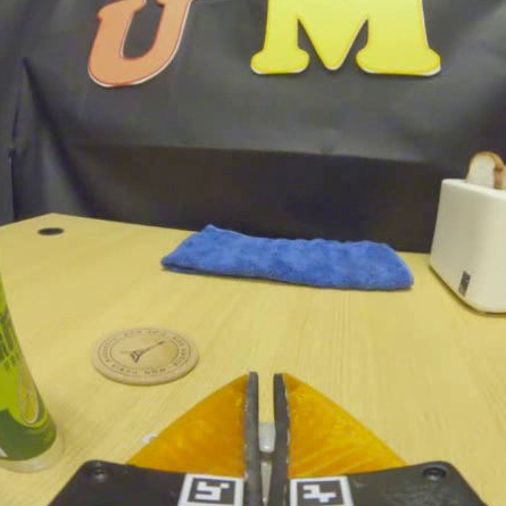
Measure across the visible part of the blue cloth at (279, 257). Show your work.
Actual size ≈ 35.2 cm
Endpoints: (176, 247), (410, 271)
Size in pixels = √((410 − 176)² + (271 − 247)²) = 235 px
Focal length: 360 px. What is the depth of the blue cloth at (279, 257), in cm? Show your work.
Distance = focal length × actual size / size in pixels = 360 × 35.2 / 235 = 53.9 cm
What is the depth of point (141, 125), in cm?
74.0
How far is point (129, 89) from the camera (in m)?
0.752
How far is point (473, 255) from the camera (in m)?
0.398
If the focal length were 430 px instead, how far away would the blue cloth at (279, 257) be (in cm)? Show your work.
Distance = focal length × actual size / size in pixels = 430 × 35.2 / 235 = 64.4 cm
